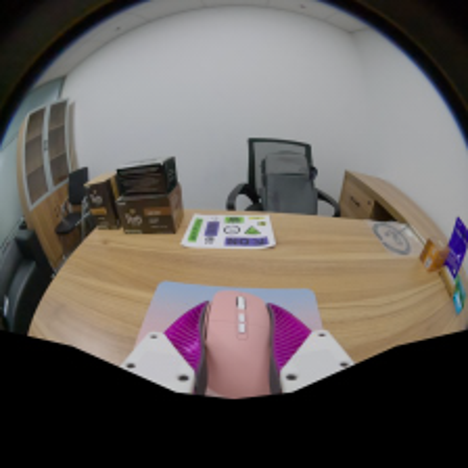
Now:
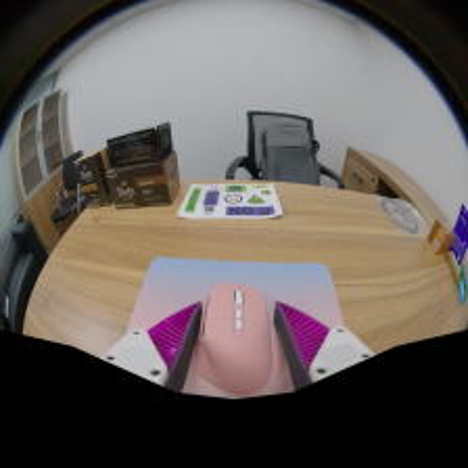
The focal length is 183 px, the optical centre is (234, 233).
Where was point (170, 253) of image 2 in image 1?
[174, 278]
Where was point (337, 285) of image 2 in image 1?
[321, 308]
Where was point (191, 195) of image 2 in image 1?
[193, 225]
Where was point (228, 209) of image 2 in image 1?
[227, 240]
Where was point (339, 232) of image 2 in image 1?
[327, 260]
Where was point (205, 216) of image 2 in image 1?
[206, 245]
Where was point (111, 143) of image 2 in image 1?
[121, 172]
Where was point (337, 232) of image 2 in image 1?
[325, 260]
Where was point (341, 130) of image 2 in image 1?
[339, 154]
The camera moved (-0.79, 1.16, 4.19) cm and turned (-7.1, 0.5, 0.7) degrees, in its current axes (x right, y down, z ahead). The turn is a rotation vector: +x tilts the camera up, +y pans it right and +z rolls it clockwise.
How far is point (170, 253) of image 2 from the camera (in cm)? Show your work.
Same point in image 1: (174, 278)
Lens distortion: small
Without the rotation = (174, 278) rotated by (7.1, -0.5, -0.7) degrees = (174, 255)
Shift in x = 174 − 170 = 4 px, too small to triangulate
Depth ≈ 27.3 cm
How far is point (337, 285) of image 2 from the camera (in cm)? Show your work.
Same point in image 1: (321, 308)
Lens distortion: too large to triangulate
Depth ≈ 22.2 cm
